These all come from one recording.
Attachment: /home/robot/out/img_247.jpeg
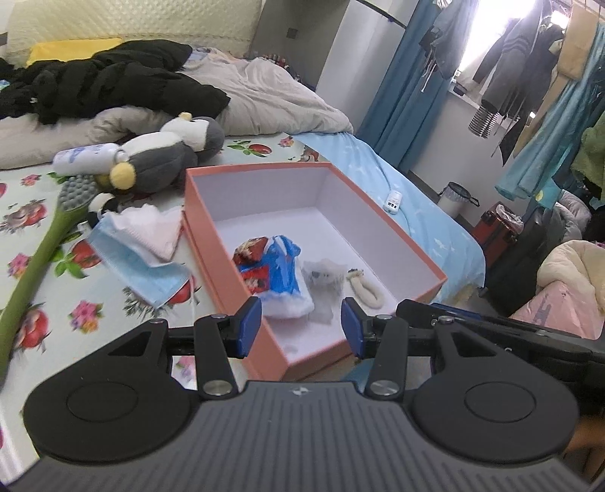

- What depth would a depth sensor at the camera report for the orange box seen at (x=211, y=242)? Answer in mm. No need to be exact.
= 355
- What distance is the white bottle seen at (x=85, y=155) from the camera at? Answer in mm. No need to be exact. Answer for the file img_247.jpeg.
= 411
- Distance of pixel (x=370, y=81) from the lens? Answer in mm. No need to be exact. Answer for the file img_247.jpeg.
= 2203
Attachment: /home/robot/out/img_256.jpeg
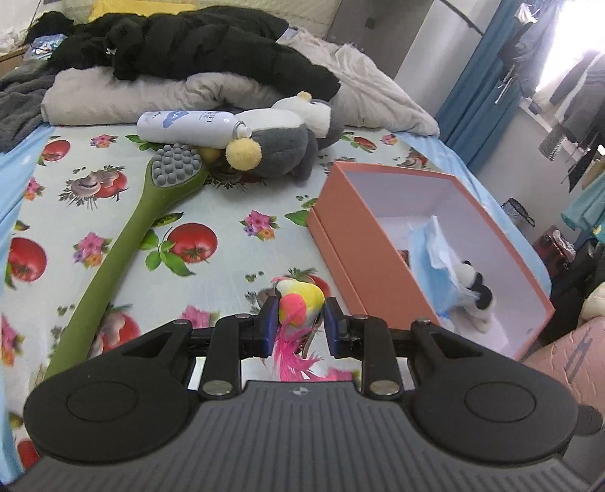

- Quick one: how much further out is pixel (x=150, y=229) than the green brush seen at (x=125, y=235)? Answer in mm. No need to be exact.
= 49
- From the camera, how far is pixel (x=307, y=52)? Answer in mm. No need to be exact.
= 928
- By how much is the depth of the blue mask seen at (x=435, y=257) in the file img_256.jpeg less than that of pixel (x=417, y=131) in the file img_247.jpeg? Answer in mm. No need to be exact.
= 1879
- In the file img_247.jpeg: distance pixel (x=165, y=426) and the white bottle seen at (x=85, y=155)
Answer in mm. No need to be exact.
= 571
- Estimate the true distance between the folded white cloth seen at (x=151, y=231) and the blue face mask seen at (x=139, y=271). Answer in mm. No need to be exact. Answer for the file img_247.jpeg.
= 66
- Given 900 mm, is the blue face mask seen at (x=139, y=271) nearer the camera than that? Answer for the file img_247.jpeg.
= yes
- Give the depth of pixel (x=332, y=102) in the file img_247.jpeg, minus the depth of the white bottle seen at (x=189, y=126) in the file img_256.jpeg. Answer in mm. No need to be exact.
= 1763
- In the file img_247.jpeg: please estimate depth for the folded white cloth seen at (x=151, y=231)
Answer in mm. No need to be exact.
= 406
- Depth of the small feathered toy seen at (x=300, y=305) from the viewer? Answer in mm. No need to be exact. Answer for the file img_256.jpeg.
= 152
